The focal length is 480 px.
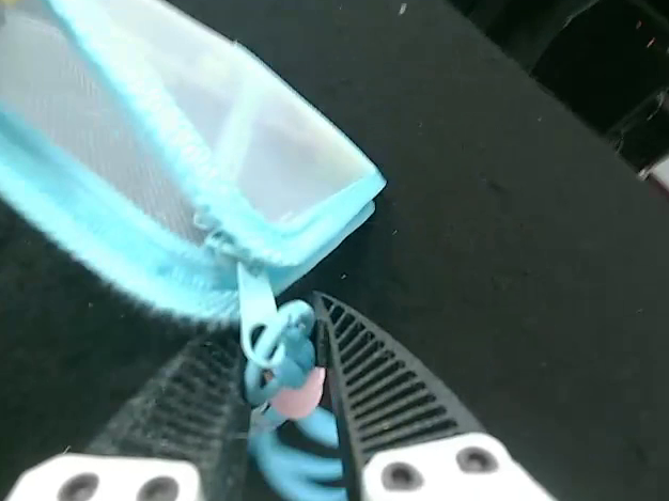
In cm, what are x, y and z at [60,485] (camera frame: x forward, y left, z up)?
(7.1, 4.0, -3.5)

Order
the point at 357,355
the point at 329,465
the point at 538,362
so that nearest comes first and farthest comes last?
the point at 357,355 < the point at 329,465 < the point at 538,362

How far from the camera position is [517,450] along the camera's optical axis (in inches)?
9.68

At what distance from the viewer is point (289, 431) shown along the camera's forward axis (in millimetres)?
197

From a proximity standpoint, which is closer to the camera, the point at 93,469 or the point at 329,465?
the point at 93,469

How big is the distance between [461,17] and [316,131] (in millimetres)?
243

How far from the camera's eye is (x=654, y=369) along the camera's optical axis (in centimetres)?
29.8

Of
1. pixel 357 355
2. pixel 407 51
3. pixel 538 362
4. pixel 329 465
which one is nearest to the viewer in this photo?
pixel 357 355

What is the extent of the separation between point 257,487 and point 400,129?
232mm

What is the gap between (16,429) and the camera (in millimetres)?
182

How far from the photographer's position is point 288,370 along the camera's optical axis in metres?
0.118

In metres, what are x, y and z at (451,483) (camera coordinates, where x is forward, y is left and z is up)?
(0.077, -0.018, -0.036)

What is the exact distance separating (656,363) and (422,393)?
0.899ft

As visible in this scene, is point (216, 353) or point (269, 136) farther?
point (269, 136)

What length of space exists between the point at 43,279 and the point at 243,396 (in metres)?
0.152

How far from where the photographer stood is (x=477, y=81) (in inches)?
14.81

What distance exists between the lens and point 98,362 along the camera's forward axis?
20.2 centimetres

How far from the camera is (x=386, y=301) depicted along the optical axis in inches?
10.26

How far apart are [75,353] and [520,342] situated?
22.6 centimetres

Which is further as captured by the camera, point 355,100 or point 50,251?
point 355,100

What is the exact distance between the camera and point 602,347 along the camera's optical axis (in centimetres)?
29.4

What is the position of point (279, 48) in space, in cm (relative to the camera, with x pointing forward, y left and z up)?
(32.6, 3.7, 13.7)

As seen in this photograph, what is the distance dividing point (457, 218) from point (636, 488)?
6.82 inches
